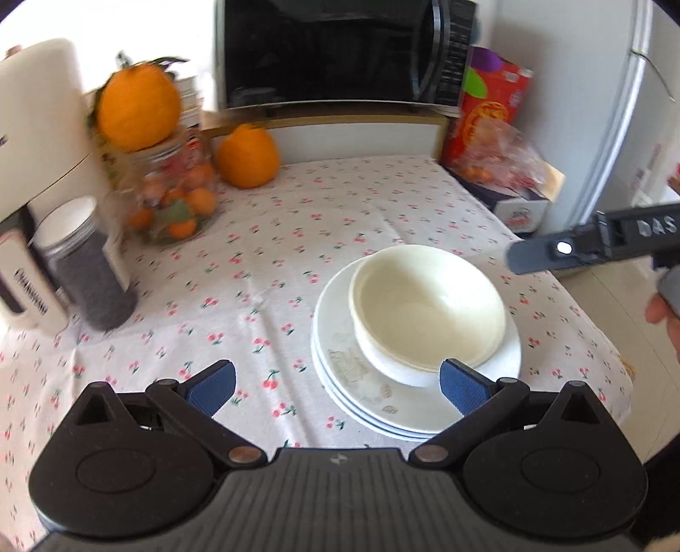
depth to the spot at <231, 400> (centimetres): 23.6
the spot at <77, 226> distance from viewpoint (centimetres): 19.0
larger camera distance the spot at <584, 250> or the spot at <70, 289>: spot at <70, 289>
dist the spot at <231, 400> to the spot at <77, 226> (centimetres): 19.6
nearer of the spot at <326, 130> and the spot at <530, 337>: spot at <530, 337>
